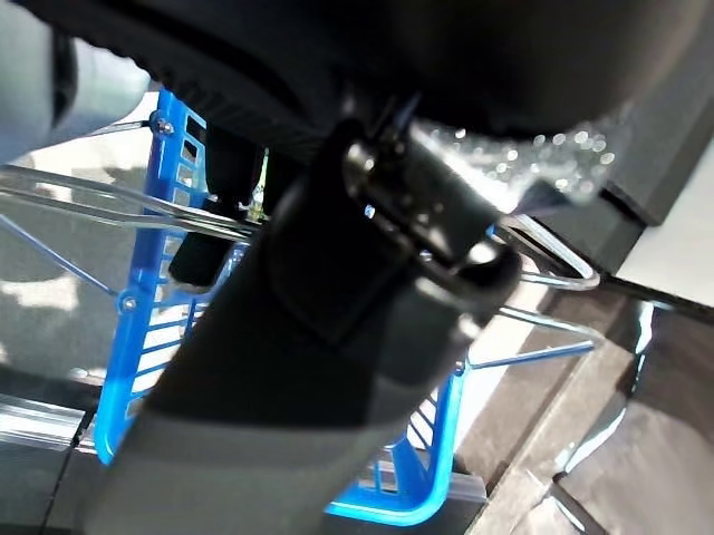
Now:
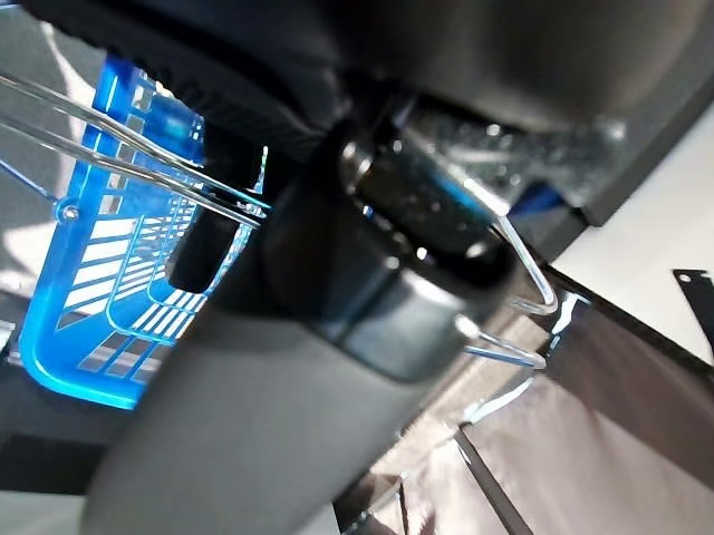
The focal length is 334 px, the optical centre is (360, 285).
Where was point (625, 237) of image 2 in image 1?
[691, 231]
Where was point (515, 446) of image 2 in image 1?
[627, 493]
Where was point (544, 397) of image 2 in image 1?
[646, 428]
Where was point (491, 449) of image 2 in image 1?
[599, 501]
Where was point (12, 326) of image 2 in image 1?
[83, 413]
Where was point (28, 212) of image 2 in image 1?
[96, 302]
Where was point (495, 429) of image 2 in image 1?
[597, 476]
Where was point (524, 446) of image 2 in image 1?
[638, 491]
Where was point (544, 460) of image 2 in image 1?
[666, 505]
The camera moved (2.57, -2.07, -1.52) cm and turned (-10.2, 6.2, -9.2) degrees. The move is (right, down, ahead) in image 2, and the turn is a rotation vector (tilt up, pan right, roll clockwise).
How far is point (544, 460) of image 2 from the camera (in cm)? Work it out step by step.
In image 1: (666, 505)
Lens distortion: too large to triangulate
Estimated depth ~ 78.3 cm
